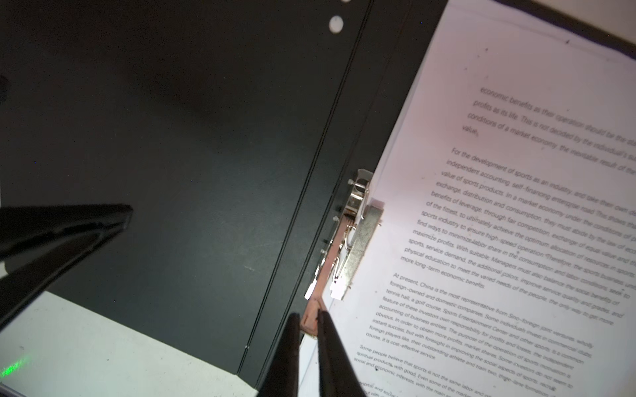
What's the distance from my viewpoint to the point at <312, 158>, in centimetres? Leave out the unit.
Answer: 14.6
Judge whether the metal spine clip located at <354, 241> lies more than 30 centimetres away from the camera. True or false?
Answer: false
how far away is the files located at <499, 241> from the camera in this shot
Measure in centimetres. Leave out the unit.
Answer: 14.5
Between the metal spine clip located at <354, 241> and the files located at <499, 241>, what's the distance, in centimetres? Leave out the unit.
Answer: 9.3
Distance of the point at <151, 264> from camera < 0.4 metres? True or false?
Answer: true
